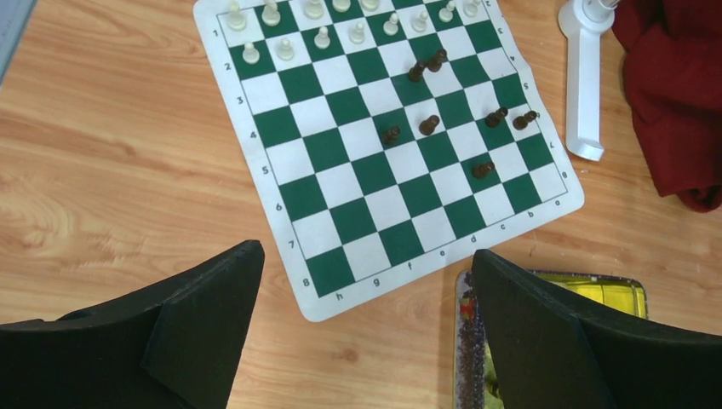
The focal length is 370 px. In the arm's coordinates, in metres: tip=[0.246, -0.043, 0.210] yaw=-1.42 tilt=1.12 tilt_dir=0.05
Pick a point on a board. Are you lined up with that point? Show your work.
Board: pixel (382, 212)
Going straight down, the gripper lands at: (325, 276)
Error right in the picture ~ 0.053 m
Error up in the picture ~ 0.064 m
Picture right, in the arm's axes = (cos(yaw), sin(yaw)) = (cos(-1.42), sin(-1.42)) = (0.150, -0.989)
Picture up, in the arm's axes = (-sin(yaw), cos(yaw)) = (0.989, 0.150)
Move = error right * picture right + error up * picture up = 0.053 * (0.150, -0.989) + 0.064 * (0.989, 0.150) = (0.071, -0.043) m
Target = tip + move = (0.246, -0.043) + (0.071, -0.043) = (0.317, -0.086) m
Distance to move = sqrt(0.071**2 + (-0.043)**2) = 0.083 m
Lined up (within 0.02 m)? 0.083 >= 0.02, so no
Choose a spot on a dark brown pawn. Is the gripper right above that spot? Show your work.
Dark brown pawn: pixel (427, 127)
Going straight down, the gripper lands at: (325, 276)
Error right in the picture ~ 0.096 m
Error up in the picture ~ 0.153 m
Picture right, in the arm's axes = (cos(yaw), sin(yaw)) = (cos(-1.42), sin(-1.42)) = (0.150, -0.989)
Picture up, in the arm's axes = (-sin(yaw), cos(yaw)) = (0.989, 0.150)
Move = error right * picture right + error up * picture up = 0.096 * (0.150, -0.989) + 0.153 * (0.989, 0.150) = (0.166, -0.072) m
Target = tip + move = (0.246, -0.043) + (0.166, -0.072) = (0.412, -0.115) m
Distance to move = sqrt(0.166**2 + (-0.072)**2) = 0.181 m
Lined up (within 0.02 m)? 0.181 >= 0.02, so no
